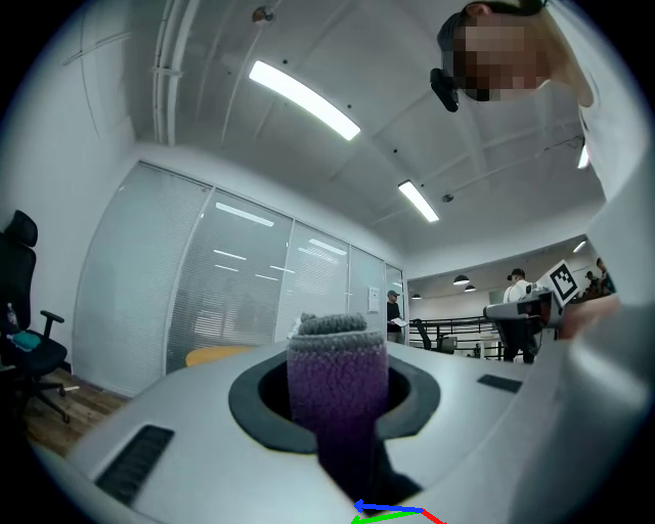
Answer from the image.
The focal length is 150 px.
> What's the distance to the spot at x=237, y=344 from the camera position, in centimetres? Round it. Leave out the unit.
131
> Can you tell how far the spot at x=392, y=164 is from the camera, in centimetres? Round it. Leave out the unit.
223
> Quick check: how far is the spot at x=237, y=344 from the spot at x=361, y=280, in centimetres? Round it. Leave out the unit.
208
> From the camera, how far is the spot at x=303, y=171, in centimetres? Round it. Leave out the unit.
241
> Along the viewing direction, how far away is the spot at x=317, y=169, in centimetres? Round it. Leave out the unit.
264
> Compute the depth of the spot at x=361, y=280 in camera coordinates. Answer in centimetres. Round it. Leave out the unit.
268
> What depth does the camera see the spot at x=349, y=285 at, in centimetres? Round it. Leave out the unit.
246
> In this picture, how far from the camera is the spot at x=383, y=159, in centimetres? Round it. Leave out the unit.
217
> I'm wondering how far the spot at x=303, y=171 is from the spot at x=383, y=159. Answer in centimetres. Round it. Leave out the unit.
135
